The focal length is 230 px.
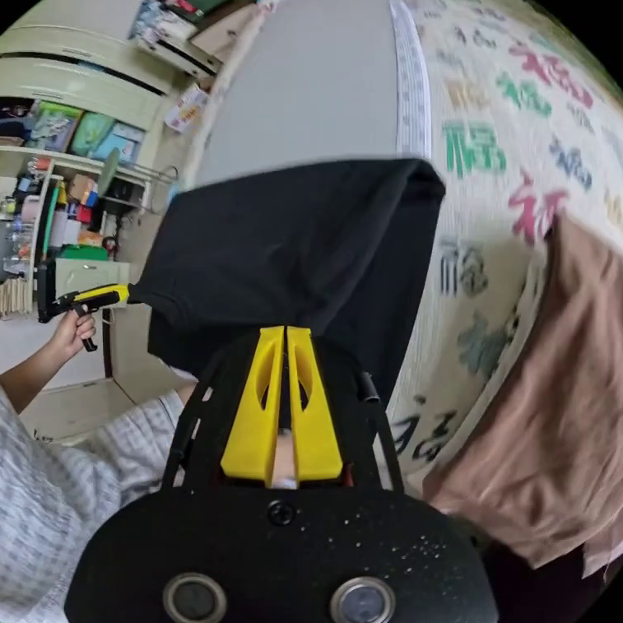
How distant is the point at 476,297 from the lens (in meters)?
0.256

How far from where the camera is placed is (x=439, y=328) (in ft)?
0.909

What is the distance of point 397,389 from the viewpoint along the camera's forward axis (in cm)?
29.7

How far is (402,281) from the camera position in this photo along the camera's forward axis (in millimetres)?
290

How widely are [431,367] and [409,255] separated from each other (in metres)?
0.149

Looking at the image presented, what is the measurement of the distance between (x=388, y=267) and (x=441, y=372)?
0.508ft

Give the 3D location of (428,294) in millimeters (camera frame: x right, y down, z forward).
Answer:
(155, -25, 285)

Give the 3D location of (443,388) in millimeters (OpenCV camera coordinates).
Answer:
(179, 97, 269)

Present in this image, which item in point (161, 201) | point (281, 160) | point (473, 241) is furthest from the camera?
point (161, 201)

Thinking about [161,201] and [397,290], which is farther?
[161,201]

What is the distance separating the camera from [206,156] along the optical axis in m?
0.492

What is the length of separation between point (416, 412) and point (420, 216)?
26.6cm

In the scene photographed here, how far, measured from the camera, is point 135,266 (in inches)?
73.90

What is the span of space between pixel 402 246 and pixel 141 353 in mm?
2348

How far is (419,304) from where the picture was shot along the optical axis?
0.939 feet

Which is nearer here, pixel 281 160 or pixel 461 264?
pixel 461 264

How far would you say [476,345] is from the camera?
0.833ft

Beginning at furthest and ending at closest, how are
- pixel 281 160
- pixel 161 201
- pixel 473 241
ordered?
pixel 161 201
pixel 281 160
pixel 473 241

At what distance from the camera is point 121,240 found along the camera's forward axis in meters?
2.049

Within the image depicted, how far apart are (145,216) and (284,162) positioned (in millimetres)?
2250

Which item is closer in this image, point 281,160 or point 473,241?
point 473,241

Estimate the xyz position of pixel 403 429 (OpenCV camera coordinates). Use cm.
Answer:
(13.7, 16.3, 28.7)

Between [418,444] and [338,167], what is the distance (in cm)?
43.3
